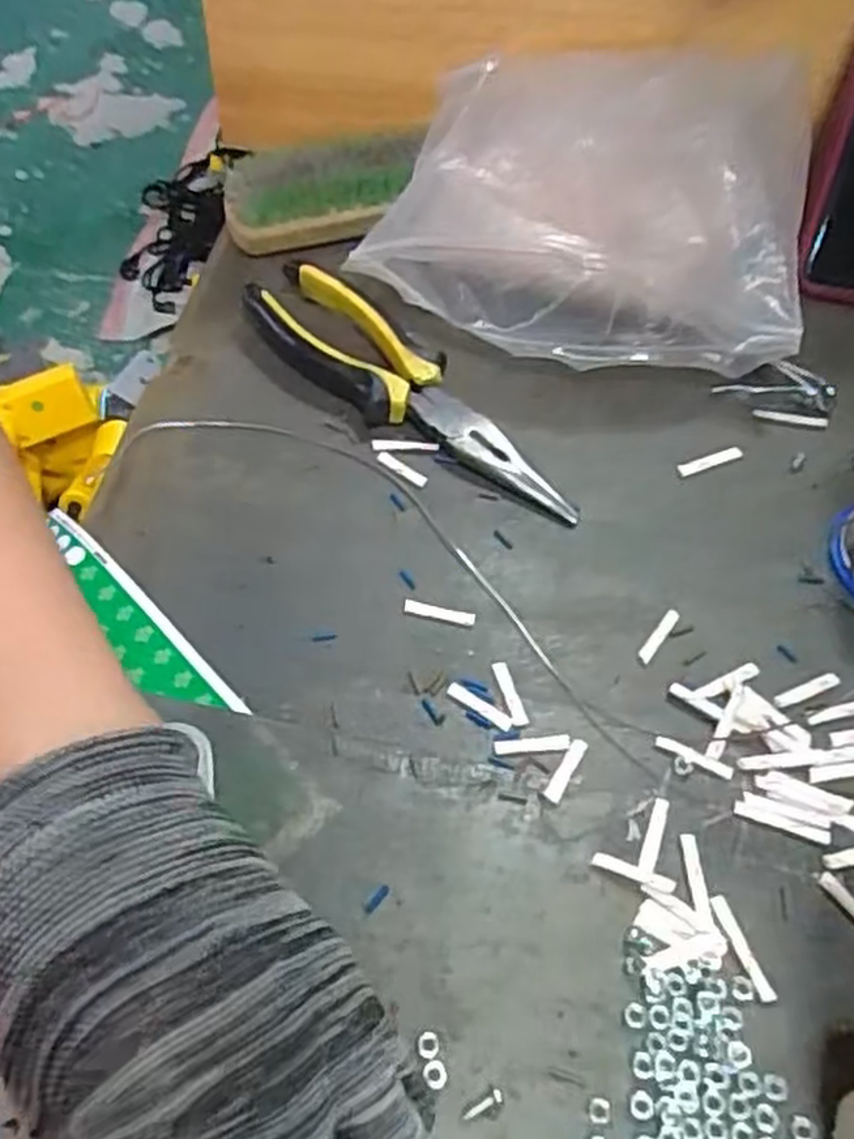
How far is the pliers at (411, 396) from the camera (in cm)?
41.9
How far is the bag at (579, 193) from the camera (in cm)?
44.4
